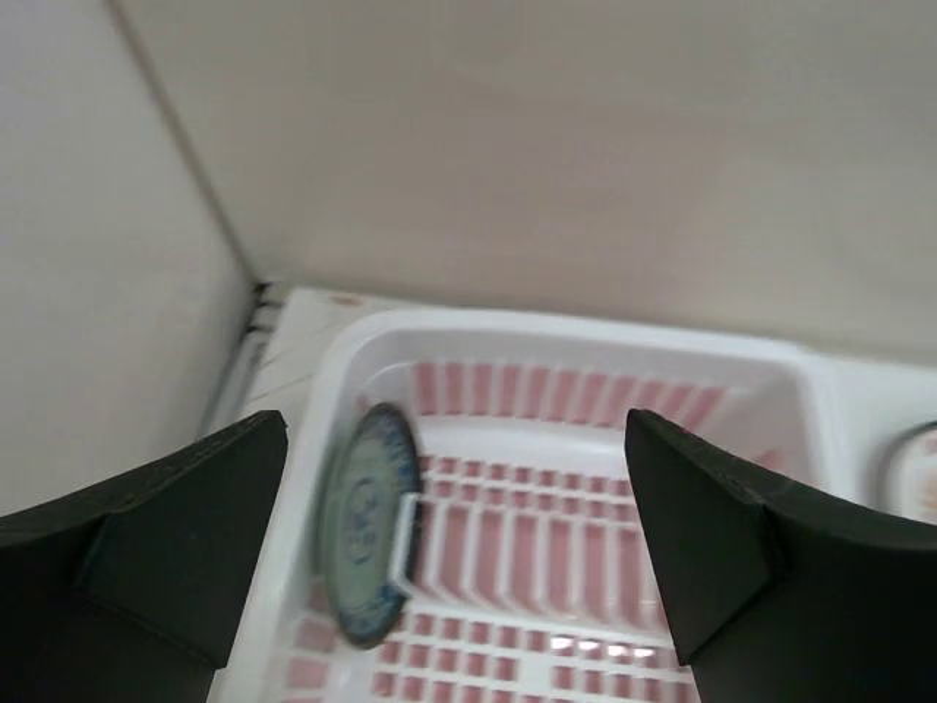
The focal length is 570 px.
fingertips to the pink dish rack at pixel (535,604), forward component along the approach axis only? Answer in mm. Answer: 38
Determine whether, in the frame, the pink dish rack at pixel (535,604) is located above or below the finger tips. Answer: below
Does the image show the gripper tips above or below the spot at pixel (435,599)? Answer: above
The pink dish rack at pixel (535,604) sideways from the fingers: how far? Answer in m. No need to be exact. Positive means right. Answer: +0.05
